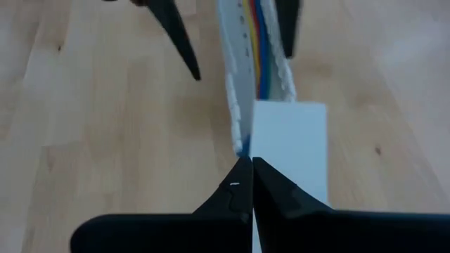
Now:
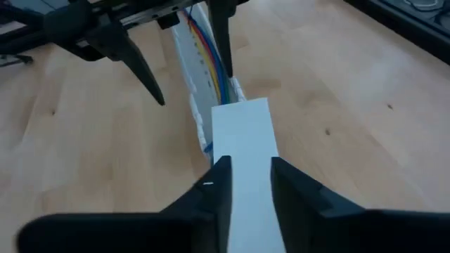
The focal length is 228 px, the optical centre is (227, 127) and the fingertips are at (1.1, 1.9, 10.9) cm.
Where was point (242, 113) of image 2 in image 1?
[292, 117]
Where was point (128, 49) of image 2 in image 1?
[164, 2]
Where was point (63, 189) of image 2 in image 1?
[69, 148]
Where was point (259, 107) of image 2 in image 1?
[315, 115]
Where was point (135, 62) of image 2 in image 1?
[173, 23]
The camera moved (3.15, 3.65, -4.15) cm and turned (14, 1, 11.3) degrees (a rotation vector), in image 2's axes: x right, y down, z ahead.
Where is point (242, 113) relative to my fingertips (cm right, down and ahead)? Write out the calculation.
Match in image 1: (292, 117)
Lens distortion: small
Corrected for the turn = (292, 117) rotated by (-14, -1, -11.3) degrees = (291, 160)
Parallax in x = 291 - 242 = 49 px
Pixels from centre = 291 - 227 = 64 px
Depth = (focal length * move right - pixels from centre * move ahead) / parallax = (228 * 3.15 - 64 * (-4.15)) / 49 = (718.2 - (-265.6)) / 49 = 983.8 / 49 = 20.1 cm
Right of the camera = (x - centre x) * depth / focal length = (242 - 227) * 20.1 / 228 = 1.3 cm
Down from the camera = (y - centre y) * depth / focal length = (113 - 127) * 20.1 / 228 = -1.2 cm
From the fingertips = (right, down, depth) - fingertips = (1.3, -1.2, 20.1) - (1.1, 1.9, 10.9) = (0.2, -3.1, 9.2) cm
Between the fingers? no
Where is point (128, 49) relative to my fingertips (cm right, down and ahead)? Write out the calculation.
Match in image 1: (164, 2)
Lens distortion: small
Corrected for the turn = (164, 2) rotated by (-14, -1, -11.3) degrees = (149, 80)
Parallax in y = 80 - 49 = 31 px
Pixels from centre = 80 - 127 = -47 px
Depth = (focal length * move down - pixels from centre * move ahead) / parallax = (228 * 3.65 - (-47) * (-4.15)) / 31 = (832.2 - 195.05) / 31 = 637.15 / 31 = 20.6 cm
Right of the camera = (x - centre x) * depth / focal length = (128 - 227) * 20.6 / 228 = -8.9 cm
Down from the camera = (y - centre y) * depth / focal length = (49 - 127) * 20.6 / 228 = -7.0 cm
From the fingertips = (right, down, depth) - fingertips = (-8.9, -7.0, 20.6) - (1.1, 1.9, 10.9) = (-10.0, -8.9, 9.7) cm
Between the fingers? no
